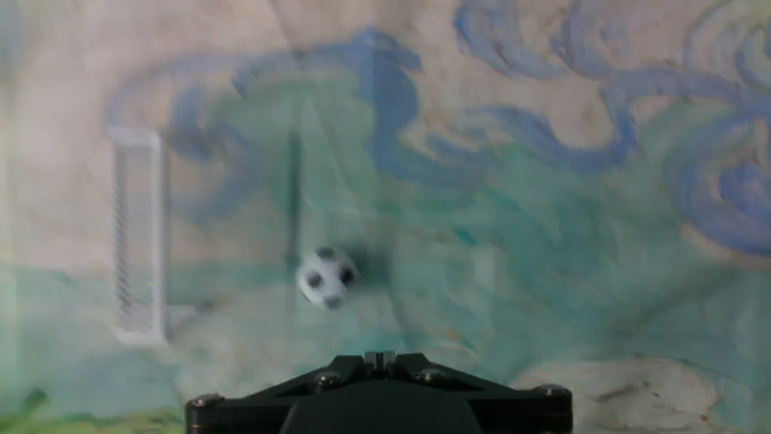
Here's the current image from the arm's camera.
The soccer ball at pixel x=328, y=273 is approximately 0.03 meters in width.
